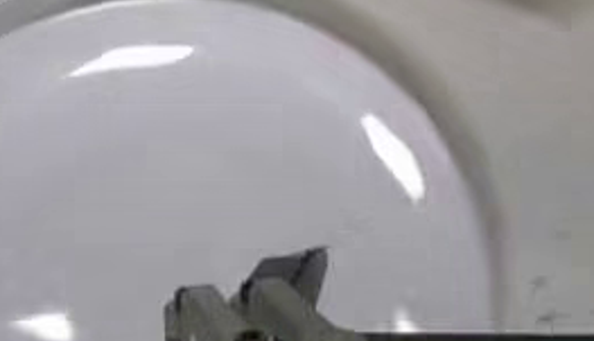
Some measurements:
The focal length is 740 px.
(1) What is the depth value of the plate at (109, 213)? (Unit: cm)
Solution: 39 cm.
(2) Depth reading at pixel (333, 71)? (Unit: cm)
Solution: 38 cm.
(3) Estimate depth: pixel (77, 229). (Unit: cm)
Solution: 39 cm.
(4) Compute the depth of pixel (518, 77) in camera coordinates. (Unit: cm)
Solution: 41 cm.
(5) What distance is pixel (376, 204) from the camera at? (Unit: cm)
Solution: 40 cm.
